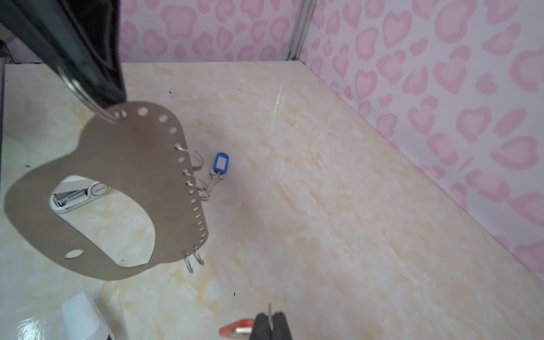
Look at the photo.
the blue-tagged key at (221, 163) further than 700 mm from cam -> No.
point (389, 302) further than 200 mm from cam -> Yes.
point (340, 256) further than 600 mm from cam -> No.
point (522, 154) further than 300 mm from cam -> Yes.
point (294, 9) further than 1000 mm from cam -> No.
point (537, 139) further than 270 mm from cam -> Yes.
